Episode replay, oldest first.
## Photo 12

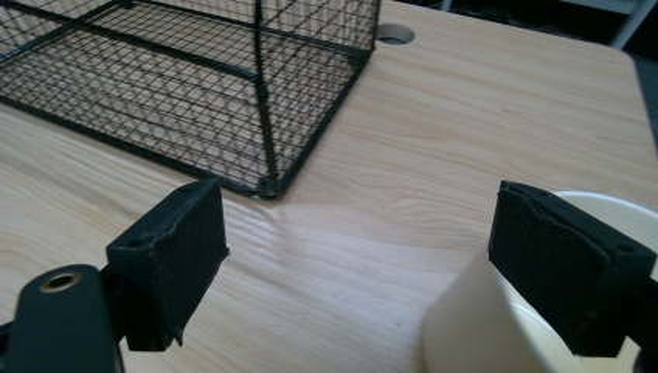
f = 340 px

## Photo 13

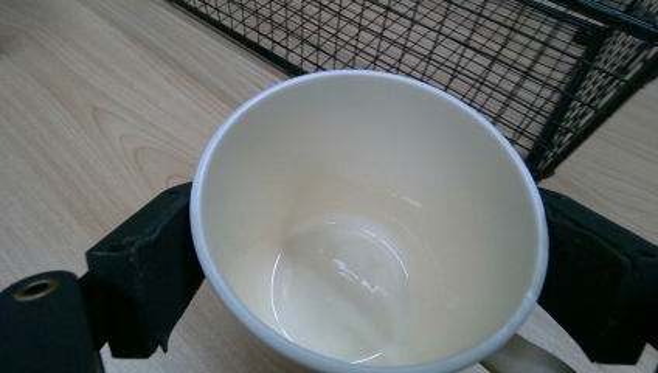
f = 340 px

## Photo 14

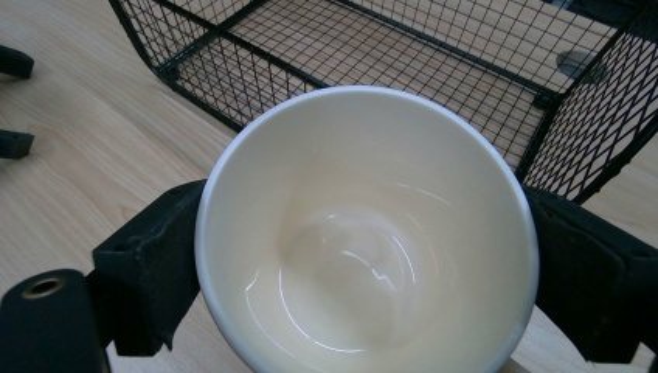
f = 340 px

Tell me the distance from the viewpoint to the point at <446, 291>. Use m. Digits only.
0.094

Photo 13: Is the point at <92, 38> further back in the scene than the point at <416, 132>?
Yes

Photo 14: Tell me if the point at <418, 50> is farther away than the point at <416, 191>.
Yes

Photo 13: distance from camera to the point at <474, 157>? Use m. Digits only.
0.090

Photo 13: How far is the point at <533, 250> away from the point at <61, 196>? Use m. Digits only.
0.211

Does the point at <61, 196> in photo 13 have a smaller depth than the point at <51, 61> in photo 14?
Yes

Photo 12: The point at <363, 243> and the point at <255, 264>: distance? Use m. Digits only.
0.068

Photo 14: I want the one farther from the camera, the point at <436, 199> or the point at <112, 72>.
point at <112, 72>

